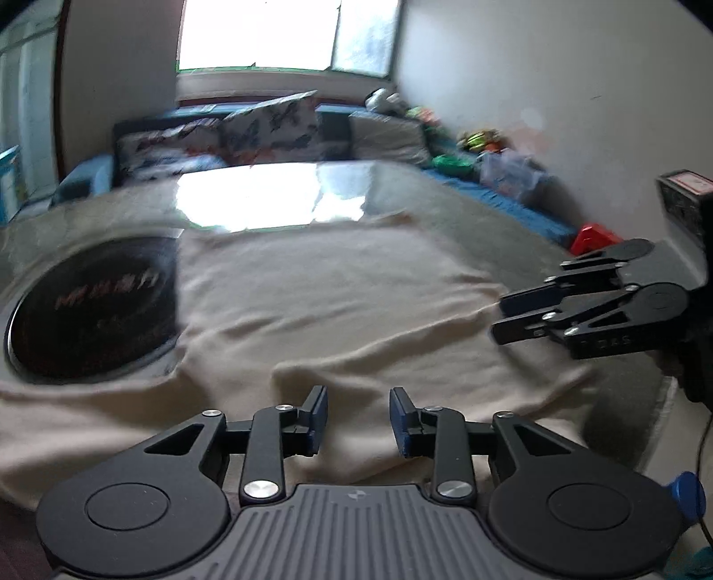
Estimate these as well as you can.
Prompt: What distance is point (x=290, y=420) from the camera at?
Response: Its depth is about 0.10 m.

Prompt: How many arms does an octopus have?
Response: An octopus has eight arms.

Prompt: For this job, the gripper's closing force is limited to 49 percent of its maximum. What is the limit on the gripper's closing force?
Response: 49 percent of maximum

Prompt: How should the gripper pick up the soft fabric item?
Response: Pinch a raised fold and lift gently

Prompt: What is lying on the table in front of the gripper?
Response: A crumpled beige cloth is lying on the table.

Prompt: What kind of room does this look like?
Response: A living room

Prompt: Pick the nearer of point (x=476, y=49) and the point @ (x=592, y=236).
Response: the point @ (x=592, y=236)

